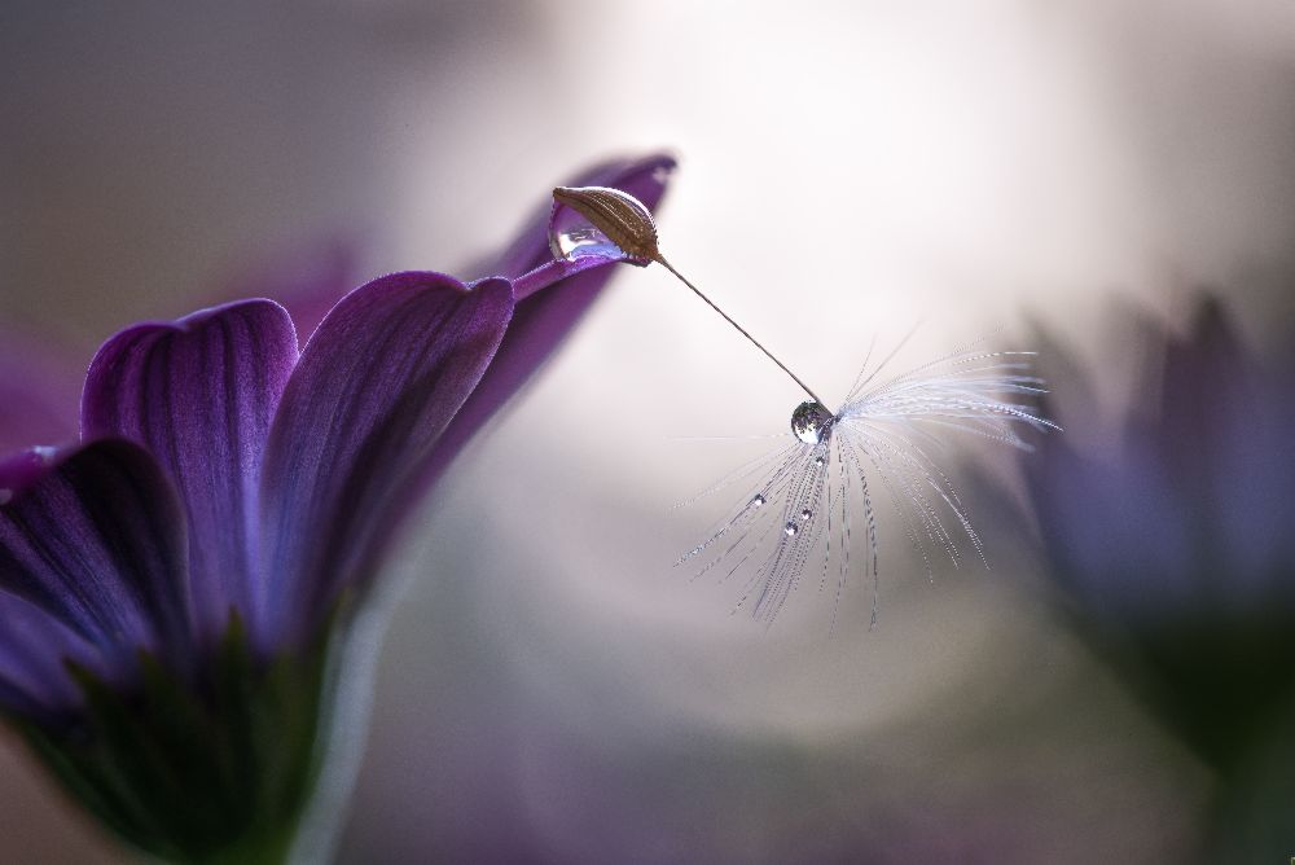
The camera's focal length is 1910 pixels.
By my estimate, the purple petal seen at (x=365, y=429) is 77 mm from the camera.
Measured point to point, the point at (x=131, y=622) and the seed pod seen at (x=614, y=218) are 25 mm apart.
The point at (x=53, y=570) has a depth from the camera of 73 mm.
The depth of the water droplet seen at (x=601, y=225) is 74 mm.
Measured in 3D, the distance from the dandelion seed seen at (x=835, y=440) to the purple petal seen at (x=365, y=429) is 21 mm.
The actual distance between the point at (x=1250, y=393) and the water droplet seen at (x=601, y=225) is close to 47 mm.
Straight-line distance, the point at (x=1252, y=596) to the point at (x=53, y=570): 60 mm.
